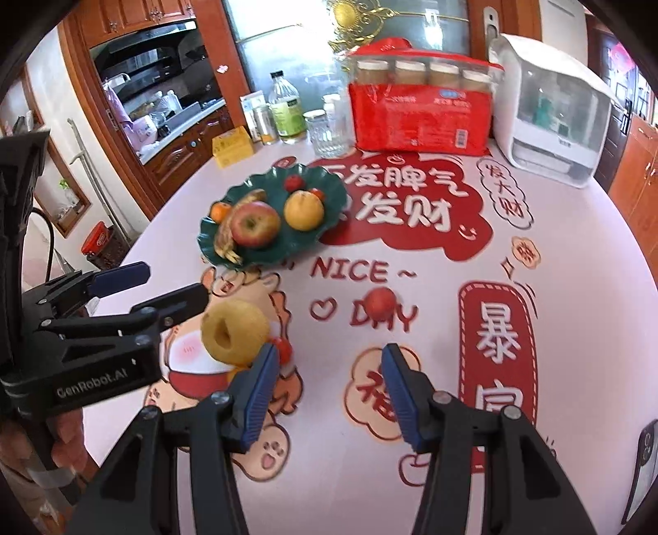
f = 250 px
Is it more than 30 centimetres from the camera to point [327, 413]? No
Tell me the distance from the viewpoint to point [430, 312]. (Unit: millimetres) 253 millimetres
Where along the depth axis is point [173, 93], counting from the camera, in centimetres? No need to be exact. 105 centimetres
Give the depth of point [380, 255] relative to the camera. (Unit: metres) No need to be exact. 0.31 metres
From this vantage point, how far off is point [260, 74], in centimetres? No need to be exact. 51 centimetres
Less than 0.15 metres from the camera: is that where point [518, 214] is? No
